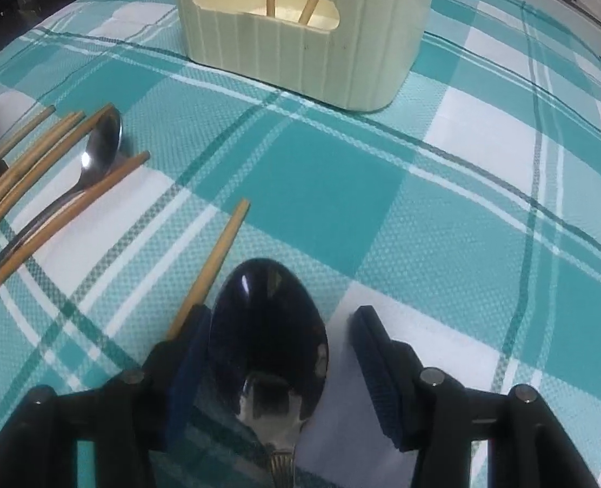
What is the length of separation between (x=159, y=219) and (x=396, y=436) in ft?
0.418

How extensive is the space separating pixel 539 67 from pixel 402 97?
0.229 meters

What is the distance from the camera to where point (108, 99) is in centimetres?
18.4

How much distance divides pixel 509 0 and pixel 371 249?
0.583 m

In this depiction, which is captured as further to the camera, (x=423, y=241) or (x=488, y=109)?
(x=488, y=109)

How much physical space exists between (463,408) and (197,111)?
19.1 cm

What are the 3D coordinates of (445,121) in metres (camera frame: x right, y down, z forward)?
(0.094, -0.077, 0.188)

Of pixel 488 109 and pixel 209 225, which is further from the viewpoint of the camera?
pixel 488 109

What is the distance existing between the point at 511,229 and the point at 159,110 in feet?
0.702

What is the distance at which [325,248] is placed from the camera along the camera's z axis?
0.140 metres

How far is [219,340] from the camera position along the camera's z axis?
0.100m

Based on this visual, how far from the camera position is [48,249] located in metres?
0.127

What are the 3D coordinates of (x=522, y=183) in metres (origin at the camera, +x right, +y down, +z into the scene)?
(0.136, -0.034, 0.167)

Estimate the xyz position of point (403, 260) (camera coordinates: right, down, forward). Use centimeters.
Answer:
(4.5, 0.8, 13.9)

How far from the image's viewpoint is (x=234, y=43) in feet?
0.576

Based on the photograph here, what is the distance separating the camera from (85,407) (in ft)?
0.219

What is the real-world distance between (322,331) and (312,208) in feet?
0.203

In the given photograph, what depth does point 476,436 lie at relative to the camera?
0.067 meters

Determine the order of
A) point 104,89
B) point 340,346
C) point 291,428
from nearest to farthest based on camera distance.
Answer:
point 291,428 < point 340,346 < point 104,89

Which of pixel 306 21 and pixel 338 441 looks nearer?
pixel 338 441

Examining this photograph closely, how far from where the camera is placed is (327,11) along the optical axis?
0.142m

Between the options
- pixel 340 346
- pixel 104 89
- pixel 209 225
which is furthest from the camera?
pixel 104 89

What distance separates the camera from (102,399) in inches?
2.52
